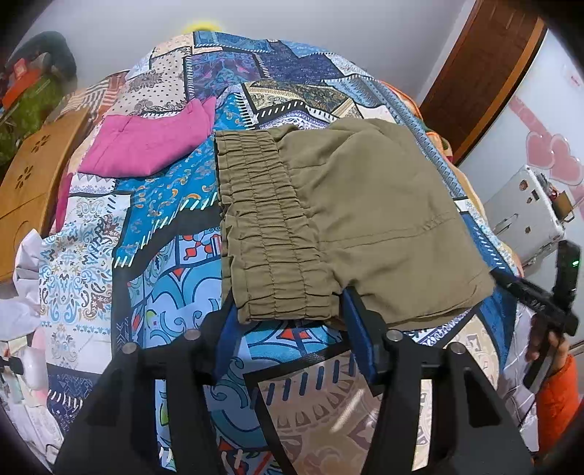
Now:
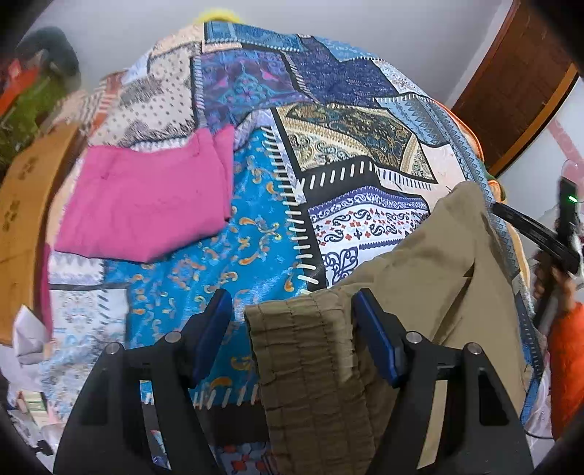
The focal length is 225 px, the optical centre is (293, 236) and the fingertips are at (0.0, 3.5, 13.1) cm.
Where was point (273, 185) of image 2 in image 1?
[239, 119]
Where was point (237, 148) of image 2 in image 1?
[217, 108]
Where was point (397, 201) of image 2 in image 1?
[323, 124]
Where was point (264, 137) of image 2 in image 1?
[235, 97]
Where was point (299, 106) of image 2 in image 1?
[259, 81]
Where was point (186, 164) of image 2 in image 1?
[182, 118]
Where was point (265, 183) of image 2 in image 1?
[234, 119]
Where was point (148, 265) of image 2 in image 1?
[150, 179]
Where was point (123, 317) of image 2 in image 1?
[125, 209]
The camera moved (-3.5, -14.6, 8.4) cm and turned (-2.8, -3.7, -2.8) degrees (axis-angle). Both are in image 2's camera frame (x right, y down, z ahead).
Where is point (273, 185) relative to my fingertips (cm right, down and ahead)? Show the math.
In image 1: (239, 119)
Lens distortion: too large to triangulate
Depth by eye: about 21.2 cm
Right of the camera = (x - centre x) * depth / focal length = (273 - 293) * 21.2 / 225 = -1.9 cm
Down from the camera = (y - centre y) * depth / focal length = (185 - 236) * 21.2 / 225 = -4.8 cm
Offset = (right, down, depth) - fingertips = (-1.9, -4.8, 21.2) - (0.0, 3.5, 13.1) = (-1.9, -8.3, 8.1) cm
Between the fingers? no
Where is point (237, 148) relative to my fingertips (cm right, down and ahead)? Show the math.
In image 1: (217, 108)
Lens distortion: too large to triangulate
Depth by eye: about 24.9 cm
Right of the camera: about -6.8 cm
Down from the camera: about -10.5 cm
Offset = (right, down, depth) - fingertips = (-6.8, -10.5, 24.9) - (0.0, 3.5, 13.1) = (-6.8, -14.0, 11.8) cm
Between the fingers? no
